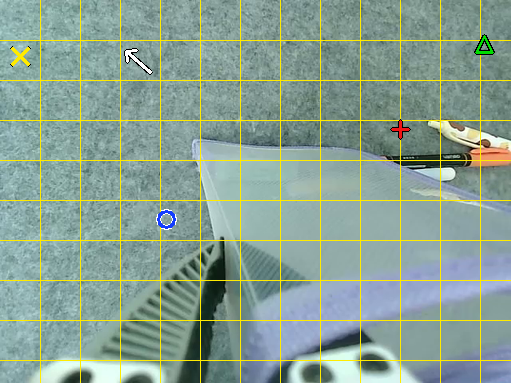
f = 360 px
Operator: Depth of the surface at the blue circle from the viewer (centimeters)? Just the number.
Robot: 23.2
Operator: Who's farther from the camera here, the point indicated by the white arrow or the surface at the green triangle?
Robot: surface at the green triangle
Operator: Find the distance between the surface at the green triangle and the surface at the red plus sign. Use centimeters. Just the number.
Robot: 9.4
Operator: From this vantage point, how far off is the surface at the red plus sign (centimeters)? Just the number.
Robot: 26.0
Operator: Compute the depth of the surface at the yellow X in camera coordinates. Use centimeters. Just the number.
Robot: 22.1
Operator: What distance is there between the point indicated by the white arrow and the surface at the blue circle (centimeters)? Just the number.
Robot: 11.0
